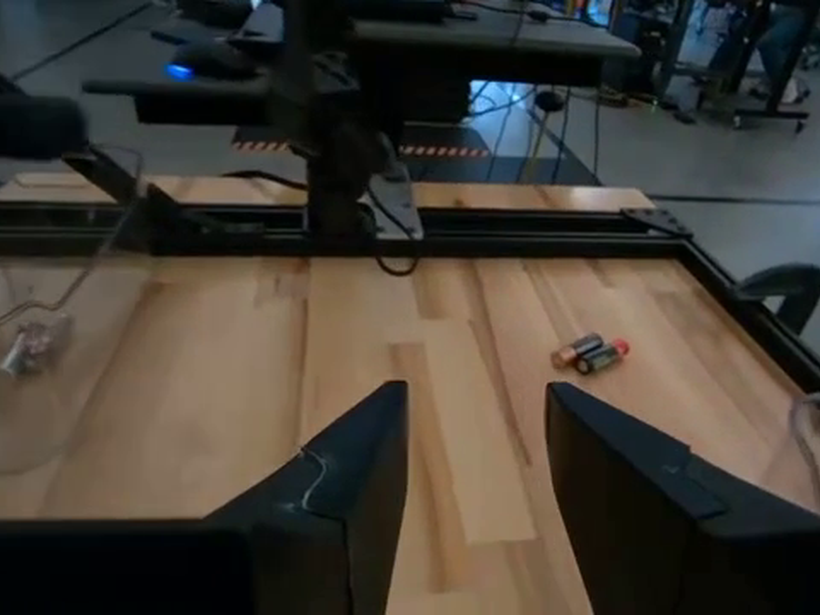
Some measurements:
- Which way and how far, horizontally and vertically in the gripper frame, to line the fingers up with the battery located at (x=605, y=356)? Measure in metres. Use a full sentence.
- In gripper coordinates, pointing the fingers straight at the battery located at (x=605, y=356) calls for a shift of 0.133 metres right and 0.130 metres down.
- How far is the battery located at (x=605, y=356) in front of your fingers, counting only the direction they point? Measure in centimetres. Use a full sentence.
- The forward distance from the fingertips along the gripper's axis to the battery located at (x=605, y=356) is 29.8 centimetres.
